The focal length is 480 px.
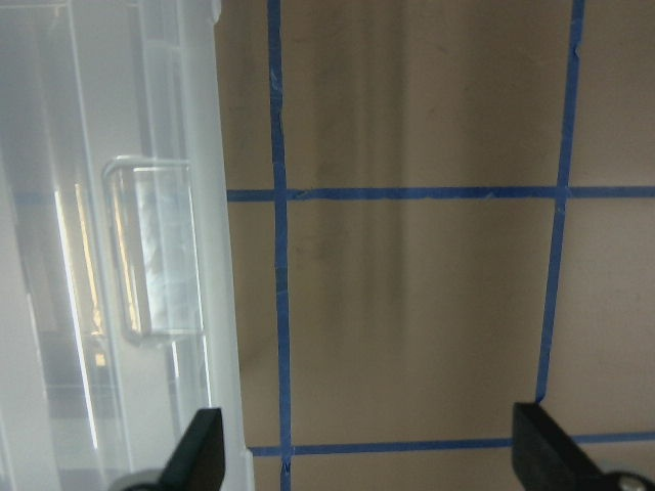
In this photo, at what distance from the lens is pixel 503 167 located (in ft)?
1.297

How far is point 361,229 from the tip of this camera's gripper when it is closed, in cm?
25.2

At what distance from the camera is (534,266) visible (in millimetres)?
416

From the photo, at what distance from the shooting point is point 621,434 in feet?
1.502

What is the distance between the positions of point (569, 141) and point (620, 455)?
1.026 ft

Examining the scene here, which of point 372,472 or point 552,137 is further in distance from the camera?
point 372,472

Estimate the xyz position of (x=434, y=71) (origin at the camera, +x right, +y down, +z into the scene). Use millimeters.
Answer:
(83, -138, 376)

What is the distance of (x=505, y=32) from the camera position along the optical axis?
0.372 m

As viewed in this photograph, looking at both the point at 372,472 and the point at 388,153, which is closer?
the point at 388,153

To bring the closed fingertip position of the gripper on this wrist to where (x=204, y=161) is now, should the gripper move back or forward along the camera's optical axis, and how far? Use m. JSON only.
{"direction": "forward", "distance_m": 0.071}

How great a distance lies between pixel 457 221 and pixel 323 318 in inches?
5.60

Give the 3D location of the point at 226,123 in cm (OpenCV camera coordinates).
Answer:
(-8.2, -9.7, 37.7)

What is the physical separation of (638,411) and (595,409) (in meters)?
0.044

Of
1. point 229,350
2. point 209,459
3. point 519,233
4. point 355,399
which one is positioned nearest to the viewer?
point 209,459

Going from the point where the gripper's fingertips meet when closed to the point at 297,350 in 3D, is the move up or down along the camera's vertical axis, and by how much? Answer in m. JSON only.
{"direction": "down", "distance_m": 0.035}

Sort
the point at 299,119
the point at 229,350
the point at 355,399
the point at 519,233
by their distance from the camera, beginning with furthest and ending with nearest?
the point at 355,399 > the point at 519,233 > the point at 299,119 > the point at 229,350

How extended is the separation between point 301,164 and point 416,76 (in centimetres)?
11.4

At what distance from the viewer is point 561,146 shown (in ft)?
1.293

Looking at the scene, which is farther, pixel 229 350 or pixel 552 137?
pixel 552 137

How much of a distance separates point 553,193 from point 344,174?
178mm

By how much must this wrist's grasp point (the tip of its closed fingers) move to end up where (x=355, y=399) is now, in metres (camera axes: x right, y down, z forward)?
(0.012, 0.083, 0.275)

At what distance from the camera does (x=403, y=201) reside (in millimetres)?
398

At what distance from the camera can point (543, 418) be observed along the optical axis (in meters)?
0.132

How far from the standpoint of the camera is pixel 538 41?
1.230ft

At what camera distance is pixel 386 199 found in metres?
0.397

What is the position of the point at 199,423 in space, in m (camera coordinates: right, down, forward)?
(-0.037, 0.050, 0.134)

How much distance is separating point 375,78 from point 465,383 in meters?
0.280
